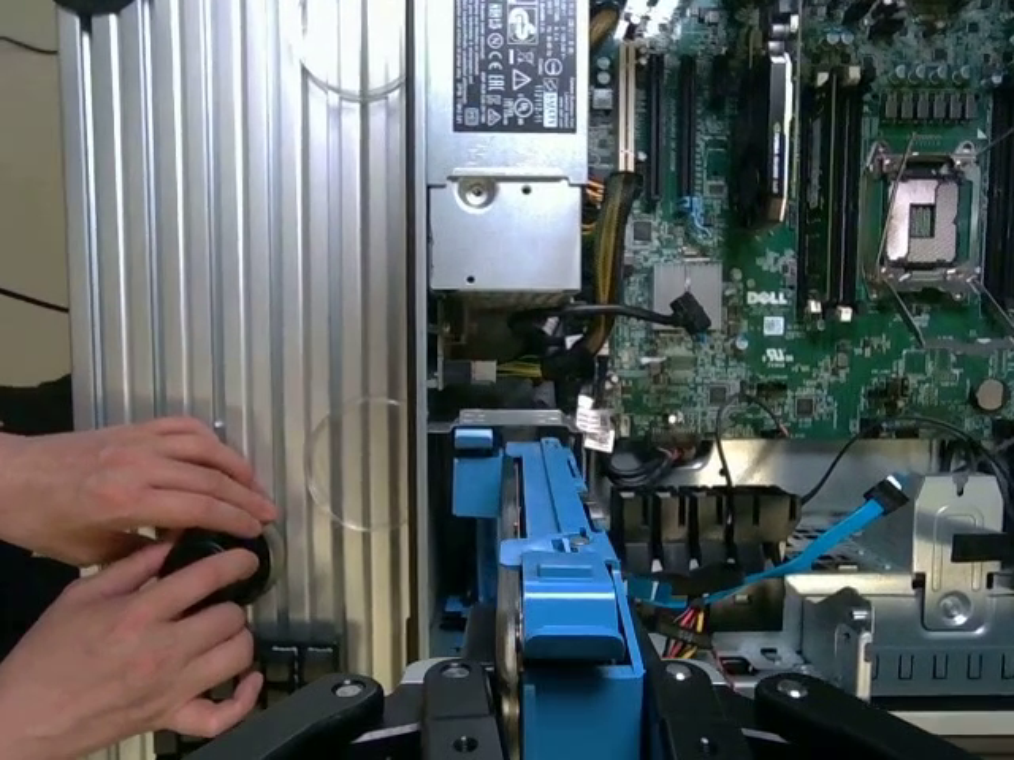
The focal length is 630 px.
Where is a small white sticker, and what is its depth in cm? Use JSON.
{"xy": [772, 323], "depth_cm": 40.9}
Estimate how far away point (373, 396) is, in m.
0.432
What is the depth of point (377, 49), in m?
0.415
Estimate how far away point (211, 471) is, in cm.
38.2
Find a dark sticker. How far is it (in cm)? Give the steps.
Position in the image: (515, 46)
Endpoints: (455, 66), (575, 66)
Apparent span = 575 - 455 = 120 px
Physical span ≈ 4.9 cm
Distance = focal length * physical span / apparent span = 630 * 4.9 / 120 = 25.7 cm
